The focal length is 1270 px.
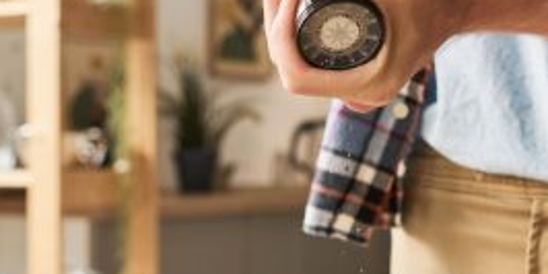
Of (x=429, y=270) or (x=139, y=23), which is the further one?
(x=139, y=23)

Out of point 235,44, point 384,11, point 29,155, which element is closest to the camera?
point 384,11

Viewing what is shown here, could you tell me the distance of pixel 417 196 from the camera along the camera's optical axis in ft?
4.41

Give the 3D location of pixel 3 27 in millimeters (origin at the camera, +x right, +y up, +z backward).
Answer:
(-712, 287, -3386)

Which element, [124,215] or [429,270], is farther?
[124,215]

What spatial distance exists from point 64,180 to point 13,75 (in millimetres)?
977

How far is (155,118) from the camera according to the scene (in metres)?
3.18

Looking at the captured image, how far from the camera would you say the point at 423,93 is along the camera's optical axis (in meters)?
1.29

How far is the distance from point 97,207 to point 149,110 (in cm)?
27

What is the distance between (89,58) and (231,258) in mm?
741

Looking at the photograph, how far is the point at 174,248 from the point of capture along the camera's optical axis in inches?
145

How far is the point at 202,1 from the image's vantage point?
4.32 metres

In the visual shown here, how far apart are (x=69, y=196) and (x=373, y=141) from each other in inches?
71.3

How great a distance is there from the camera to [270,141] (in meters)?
4.54

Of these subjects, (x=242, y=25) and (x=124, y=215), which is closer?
(x=124, y=215)

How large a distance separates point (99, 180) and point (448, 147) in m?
1.91

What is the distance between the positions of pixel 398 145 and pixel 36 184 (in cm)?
184

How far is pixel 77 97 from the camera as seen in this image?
357 centimetres

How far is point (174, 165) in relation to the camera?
399 cm

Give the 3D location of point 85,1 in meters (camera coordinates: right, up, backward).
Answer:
(-0.45, 0.32, -3.04)

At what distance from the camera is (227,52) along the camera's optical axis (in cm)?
437

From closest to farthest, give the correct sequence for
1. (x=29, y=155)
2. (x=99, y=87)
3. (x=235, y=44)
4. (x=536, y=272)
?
1. (x=536, y=272)
2. (x=29, y=155)
3. (x=99, y=87)
4. (x=235, y=44)

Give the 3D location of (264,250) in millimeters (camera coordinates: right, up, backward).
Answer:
(-29, -360, -4031)
